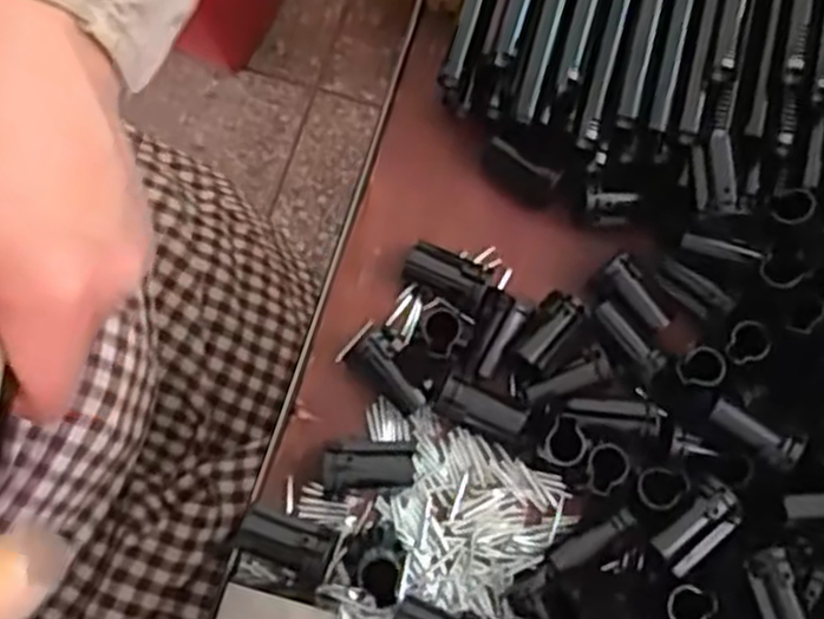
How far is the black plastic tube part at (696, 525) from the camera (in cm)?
32.3
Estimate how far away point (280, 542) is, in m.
0.329
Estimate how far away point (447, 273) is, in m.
0.356
